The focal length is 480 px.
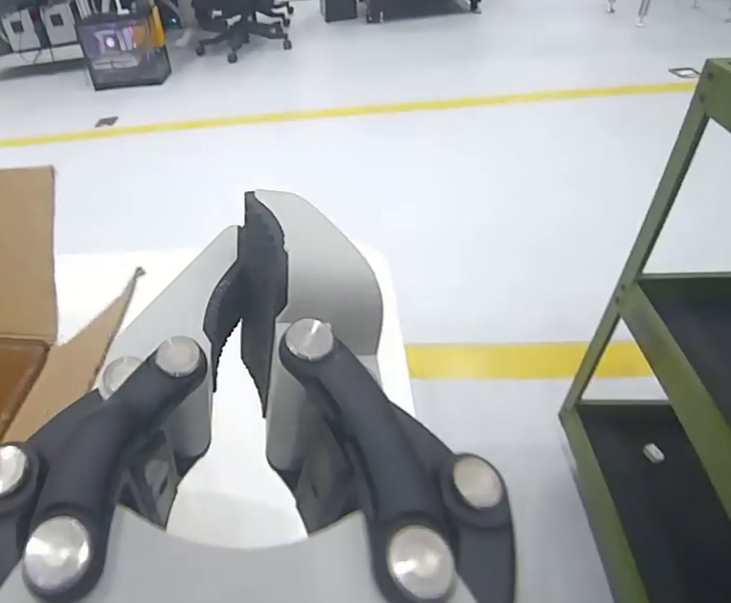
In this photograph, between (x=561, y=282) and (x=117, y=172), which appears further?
(x=117, y=172)

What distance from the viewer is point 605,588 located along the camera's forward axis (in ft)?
3.069

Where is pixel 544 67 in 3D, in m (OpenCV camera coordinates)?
(0.924, -1.207, 2.580)

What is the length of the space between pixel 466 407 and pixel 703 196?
1.239 meters

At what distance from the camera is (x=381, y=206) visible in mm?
1717

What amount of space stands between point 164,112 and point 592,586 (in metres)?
2.468

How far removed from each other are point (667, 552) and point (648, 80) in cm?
231.4

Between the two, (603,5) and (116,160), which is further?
(603,5)

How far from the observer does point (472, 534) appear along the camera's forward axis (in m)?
0.073

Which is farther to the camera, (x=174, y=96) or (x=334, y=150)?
(x=174, y=96)

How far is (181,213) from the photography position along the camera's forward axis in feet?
5.501

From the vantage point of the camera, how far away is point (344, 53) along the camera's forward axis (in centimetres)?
284.8

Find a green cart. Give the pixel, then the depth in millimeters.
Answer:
(678,281), 790 millimeters

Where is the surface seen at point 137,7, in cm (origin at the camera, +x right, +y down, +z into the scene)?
(-130.7, -170.5, 238.2)

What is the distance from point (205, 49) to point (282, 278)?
3.536 meters

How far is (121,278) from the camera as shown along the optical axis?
0.562 m

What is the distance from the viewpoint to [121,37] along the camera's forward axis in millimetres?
2427

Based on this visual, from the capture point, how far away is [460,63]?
2.658 metres
